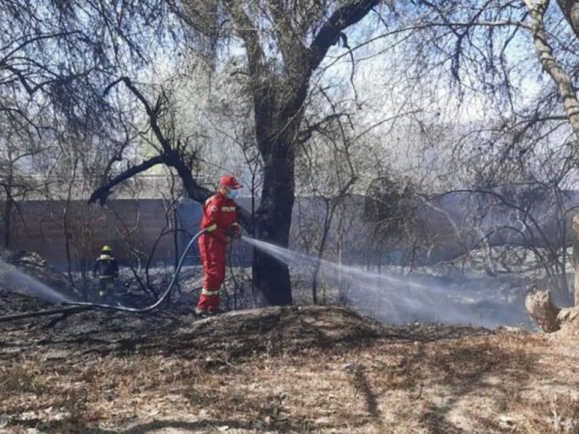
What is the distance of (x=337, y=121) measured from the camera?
10.1 metres

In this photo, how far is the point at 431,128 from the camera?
32.1 ft

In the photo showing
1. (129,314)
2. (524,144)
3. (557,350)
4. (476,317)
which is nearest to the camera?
(557,350)

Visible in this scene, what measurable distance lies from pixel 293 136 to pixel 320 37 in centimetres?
137

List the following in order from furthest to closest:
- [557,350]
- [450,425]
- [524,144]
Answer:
[524,144] > [557,350] > [450,425]

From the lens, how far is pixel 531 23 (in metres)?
7.96

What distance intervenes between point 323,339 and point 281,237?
4.50 metres

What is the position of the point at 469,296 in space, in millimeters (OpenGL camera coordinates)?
(3737, -1658, -14128)

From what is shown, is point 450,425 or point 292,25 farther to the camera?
point 292,25

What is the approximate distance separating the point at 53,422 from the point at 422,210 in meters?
8.40

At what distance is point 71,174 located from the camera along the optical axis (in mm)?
13113

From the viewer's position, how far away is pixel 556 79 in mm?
7481

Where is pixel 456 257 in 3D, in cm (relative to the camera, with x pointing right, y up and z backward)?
(331, -81, -1345)

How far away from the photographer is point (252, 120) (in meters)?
11.0

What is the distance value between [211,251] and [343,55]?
2795mm

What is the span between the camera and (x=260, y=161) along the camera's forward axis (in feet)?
38.9

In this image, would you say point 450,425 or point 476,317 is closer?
point 450,425

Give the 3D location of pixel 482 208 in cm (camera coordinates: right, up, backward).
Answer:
(324, 15, -1145)

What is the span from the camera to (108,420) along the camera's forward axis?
4.04m

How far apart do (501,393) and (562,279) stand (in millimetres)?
7999

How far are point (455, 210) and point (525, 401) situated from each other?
8.33 m

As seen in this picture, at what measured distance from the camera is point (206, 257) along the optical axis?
25.7ft
